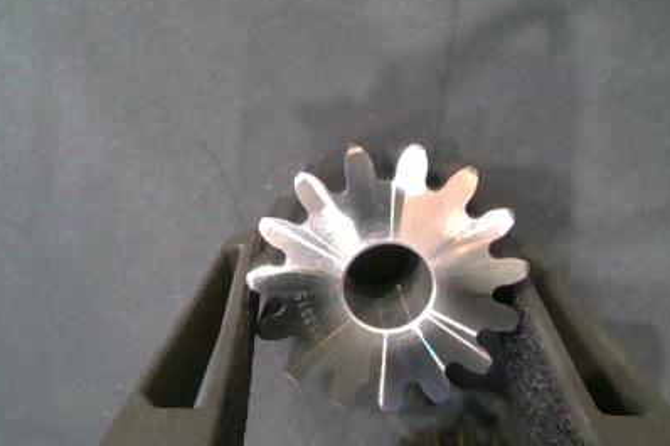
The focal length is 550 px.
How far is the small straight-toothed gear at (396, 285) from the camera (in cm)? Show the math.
True size ~ 4.7 cm
Edges: (345, 173), (447, 395)
Apparent size = sqrt((447 - 345)**2 + (395 - 173)**2) = 244 px
Depth = focal length * true size / apparent size = 550 * 4.7 / 244 = 10.6 cm
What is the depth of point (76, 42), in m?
0.130
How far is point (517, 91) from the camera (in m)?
0.119
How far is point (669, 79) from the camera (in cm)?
11.4
